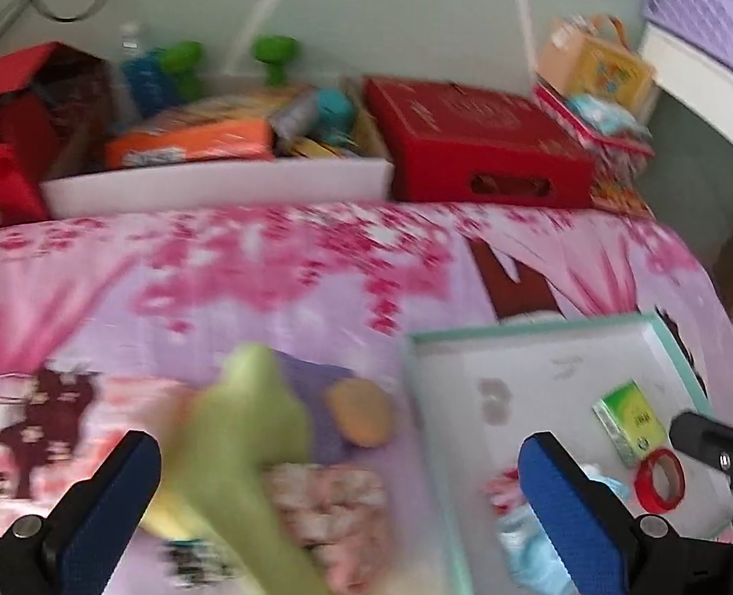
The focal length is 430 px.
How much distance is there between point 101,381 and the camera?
275 millimetres

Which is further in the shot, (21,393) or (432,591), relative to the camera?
(21,393)

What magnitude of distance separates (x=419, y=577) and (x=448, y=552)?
0.025 meters

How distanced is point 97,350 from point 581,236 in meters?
0.539

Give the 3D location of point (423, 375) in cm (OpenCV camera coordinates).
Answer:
(4.4, 6.0, 32.6)

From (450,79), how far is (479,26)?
0.119m

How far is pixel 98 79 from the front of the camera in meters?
0.515

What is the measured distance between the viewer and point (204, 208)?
0.447 m

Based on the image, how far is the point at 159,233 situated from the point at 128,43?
0.382m

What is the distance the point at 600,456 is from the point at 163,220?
1.530ft

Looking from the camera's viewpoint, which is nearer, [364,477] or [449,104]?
[364,477]

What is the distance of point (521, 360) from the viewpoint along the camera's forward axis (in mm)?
350

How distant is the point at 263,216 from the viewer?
16.97 inches

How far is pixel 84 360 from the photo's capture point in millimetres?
282

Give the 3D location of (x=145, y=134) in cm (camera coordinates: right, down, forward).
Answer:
(-26.9, -20.5, 45.5)

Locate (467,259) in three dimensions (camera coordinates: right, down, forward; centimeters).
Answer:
(10.3, -3.9, 43.0)

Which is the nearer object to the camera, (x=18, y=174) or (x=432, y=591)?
(x=432, y=591)

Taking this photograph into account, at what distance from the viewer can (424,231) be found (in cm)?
45.0

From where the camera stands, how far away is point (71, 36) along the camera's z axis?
1.547ft

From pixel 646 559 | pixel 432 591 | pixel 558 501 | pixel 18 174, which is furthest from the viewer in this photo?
pixel 18 174

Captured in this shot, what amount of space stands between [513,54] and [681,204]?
866mm

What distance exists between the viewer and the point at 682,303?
1.452 feet

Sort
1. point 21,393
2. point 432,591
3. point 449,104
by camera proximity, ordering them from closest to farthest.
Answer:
point 432,591
point 21,393
point 449,104
